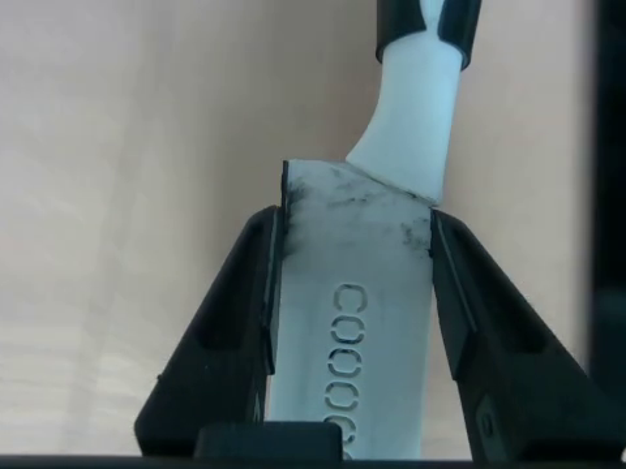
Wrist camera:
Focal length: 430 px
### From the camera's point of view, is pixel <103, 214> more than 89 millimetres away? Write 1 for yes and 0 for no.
1

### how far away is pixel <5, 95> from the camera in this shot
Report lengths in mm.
Roughly 221 millimetres from the viewpoint.

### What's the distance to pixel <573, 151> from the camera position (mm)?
Roughly 212 millimetres.

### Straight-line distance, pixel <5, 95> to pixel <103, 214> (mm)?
~85 millimetres

